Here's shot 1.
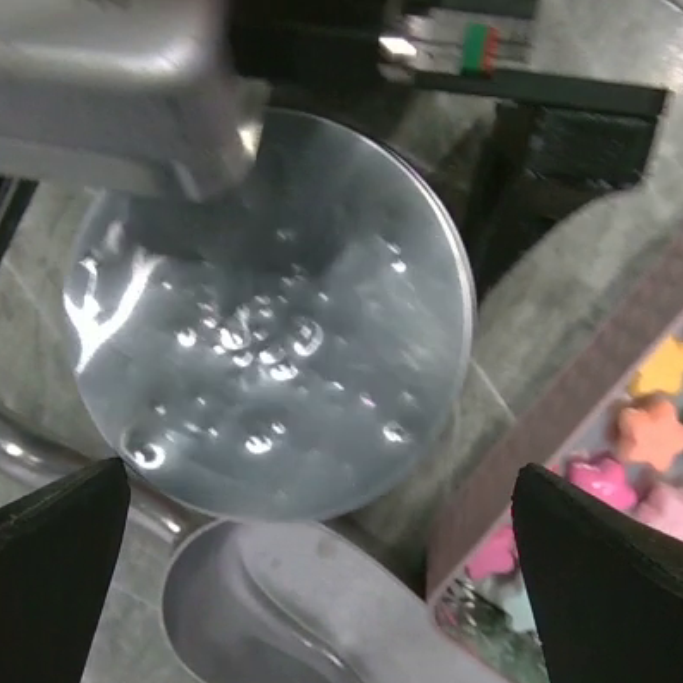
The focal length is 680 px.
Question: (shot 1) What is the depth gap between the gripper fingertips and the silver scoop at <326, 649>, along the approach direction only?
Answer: 1.7 centimetres.

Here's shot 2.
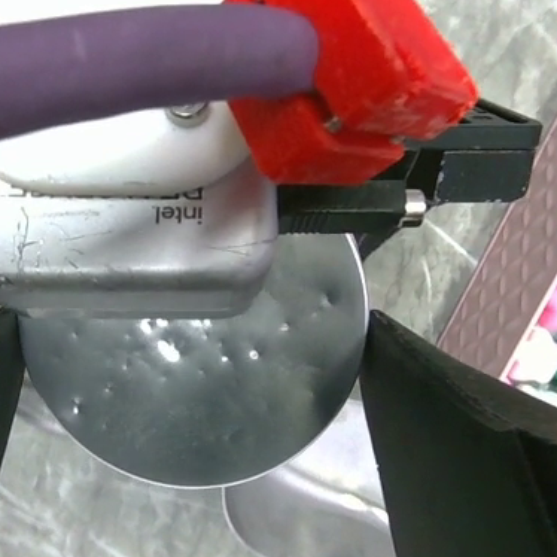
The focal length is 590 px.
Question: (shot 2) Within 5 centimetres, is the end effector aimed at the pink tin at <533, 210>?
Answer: No.

